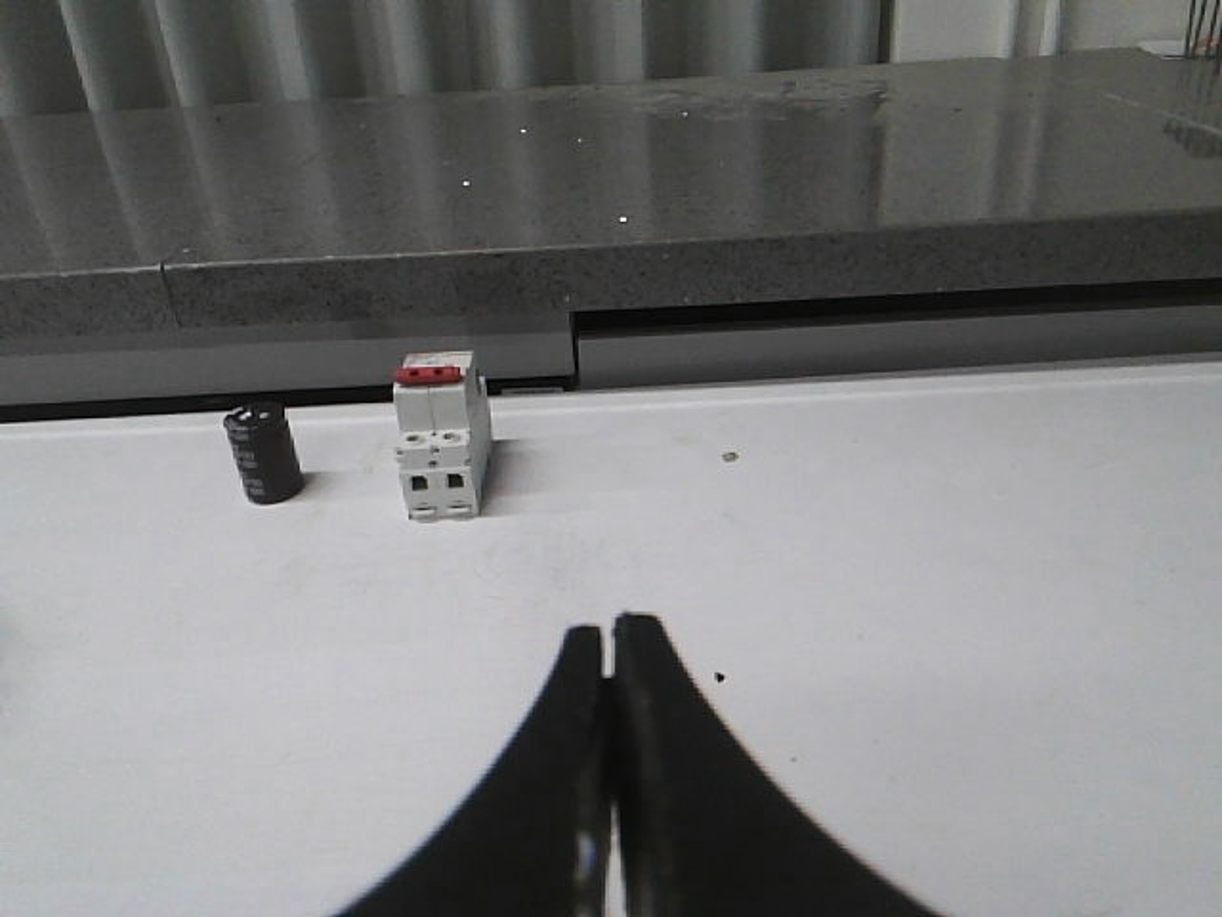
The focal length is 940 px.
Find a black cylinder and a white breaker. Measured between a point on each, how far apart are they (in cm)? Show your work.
Black cylinder: at (260, 440), depth ≈ 47.4 cm
White breaker: at (443, 411), depth ≈ 45.9 cm
Offset across the image ≈ 9.5 cm
Depth offset = 47.4 − 45.9 = 1.5 cm
Straight-line distance = √(offset across the image² + depth offset²) = √(9.5² + 1.5²) = 9.6 cm
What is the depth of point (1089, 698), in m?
0.342
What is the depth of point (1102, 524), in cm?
43.5
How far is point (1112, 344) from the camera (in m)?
0.579
